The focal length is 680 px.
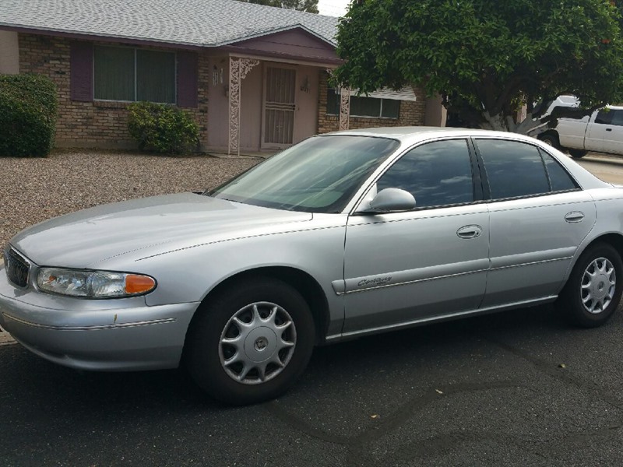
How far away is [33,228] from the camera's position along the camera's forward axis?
4172 millimetres

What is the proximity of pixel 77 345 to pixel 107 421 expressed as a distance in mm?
484

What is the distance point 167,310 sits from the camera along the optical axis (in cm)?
339

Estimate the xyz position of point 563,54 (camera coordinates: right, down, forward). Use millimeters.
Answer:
(3874, -2749, 10508)

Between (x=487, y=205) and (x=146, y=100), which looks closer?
(x=487, y=205)

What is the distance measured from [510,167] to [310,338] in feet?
6.91

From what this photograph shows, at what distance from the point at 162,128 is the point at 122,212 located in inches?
456

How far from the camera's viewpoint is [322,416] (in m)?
3.66

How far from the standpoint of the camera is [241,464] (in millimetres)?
3137

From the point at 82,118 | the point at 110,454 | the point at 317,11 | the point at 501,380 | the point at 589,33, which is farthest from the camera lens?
the point at 317,11

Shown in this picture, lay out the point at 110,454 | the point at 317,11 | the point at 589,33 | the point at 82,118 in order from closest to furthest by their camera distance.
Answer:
the point at 110,454 → the point at 589,33 → the point at 82,118 → the point at 317,11

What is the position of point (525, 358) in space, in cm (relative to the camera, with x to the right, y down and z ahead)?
(145, 85, 465)

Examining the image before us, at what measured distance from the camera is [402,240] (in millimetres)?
4160

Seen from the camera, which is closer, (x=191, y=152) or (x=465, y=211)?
(x=465, y=211)

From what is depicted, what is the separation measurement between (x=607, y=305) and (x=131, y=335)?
3771mm

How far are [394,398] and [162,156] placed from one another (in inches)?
486

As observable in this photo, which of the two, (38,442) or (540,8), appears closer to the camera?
(38,442)

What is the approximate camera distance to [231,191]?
4762mm

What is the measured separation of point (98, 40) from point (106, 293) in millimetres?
13211

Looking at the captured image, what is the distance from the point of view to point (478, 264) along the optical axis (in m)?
4.52

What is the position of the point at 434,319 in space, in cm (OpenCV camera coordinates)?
(80, 56, 448)

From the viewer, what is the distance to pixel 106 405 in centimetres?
368

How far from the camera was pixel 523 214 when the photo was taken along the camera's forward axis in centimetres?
478
